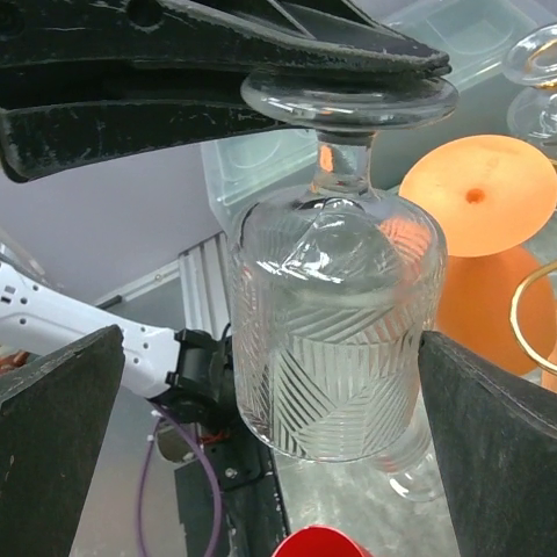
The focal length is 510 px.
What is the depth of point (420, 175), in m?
0.27
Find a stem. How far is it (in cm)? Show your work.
Location: (341, 176)
Endpoints: (340, 194), (343, 133)
Size in the image = sqrt((343 - 340)^2 + (194 - 133)^2) = 61 px
Physical size ≈ 1.8 cm
Depth = focal length * physical size / size in the image = 510 * 1.8 / 61 = 15.0 cm
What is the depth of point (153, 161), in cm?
70.6
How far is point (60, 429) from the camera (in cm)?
11.0
